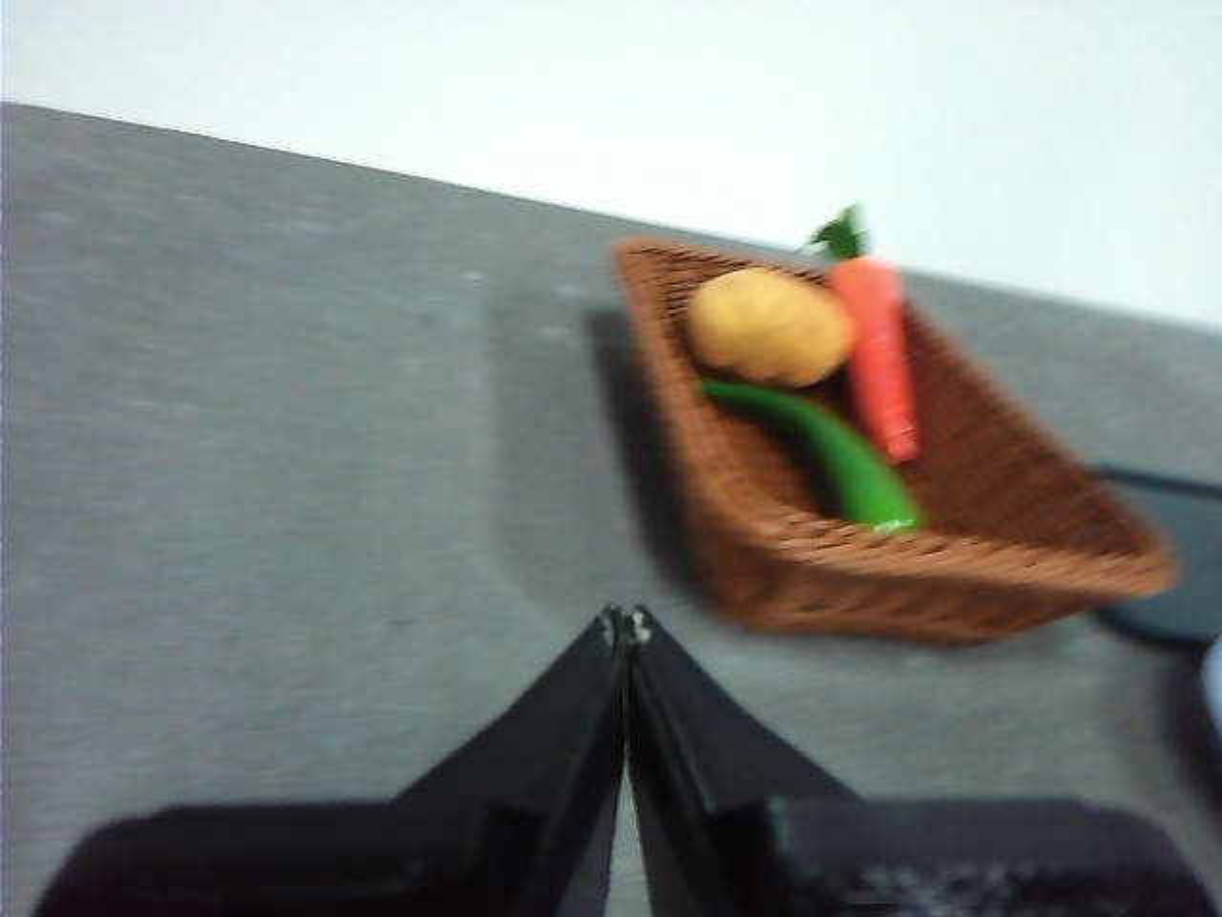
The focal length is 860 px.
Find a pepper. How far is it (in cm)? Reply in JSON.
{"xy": [871, 497], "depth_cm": 35.9}
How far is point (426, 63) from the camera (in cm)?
66.5
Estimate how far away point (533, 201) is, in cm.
73.6
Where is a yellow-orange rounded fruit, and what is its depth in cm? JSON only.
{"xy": [774, 329], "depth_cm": 46.9}
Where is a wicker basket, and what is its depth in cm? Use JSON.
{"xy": [999, 577], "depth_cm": 30.0}
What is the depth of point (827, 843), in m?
0.054
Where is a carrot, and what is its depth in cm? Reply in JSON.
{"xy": [867, 285], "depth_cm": 50.6}
